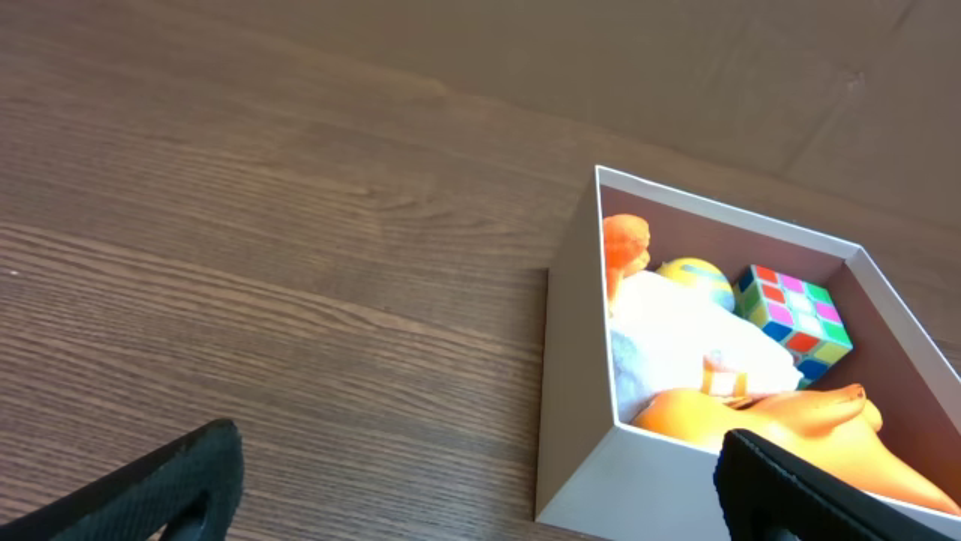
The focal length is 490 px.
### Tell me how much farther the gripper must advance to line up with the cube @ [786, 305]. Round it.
Around 0.20 m forward.

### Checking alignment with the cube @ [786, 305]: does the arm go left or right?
Right, no doubt.

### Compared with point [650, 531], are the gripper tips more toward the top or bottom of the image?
The gripper tips are closer to the top edge than point [650, 531].

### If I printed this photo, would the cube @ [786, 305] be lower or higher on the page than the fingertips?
In the photo, the cube @ [786, 305] appears higher than the fingertips.

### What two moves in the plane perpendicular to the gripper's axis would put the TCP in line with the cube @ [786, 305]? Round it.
It's 0.20 m right and 0.09 m down in the gripper's frame.

